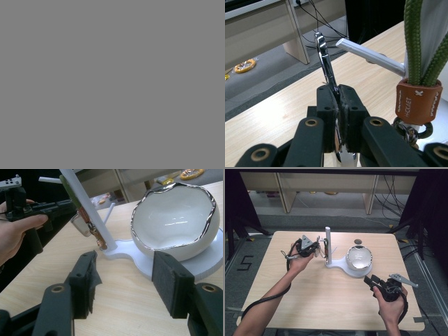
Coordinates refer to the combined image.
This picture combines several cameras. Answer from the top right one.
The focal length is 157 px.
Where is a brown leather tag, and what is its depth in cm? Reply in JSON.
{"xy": [418, 101], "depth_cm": 10.0}
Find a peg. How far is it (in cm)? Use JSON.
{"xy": [371, 56], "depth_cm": 10.9}
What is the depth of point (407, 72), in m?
0.101
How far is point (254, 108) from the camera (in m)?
0.336
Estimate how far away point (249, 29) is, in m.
1.286
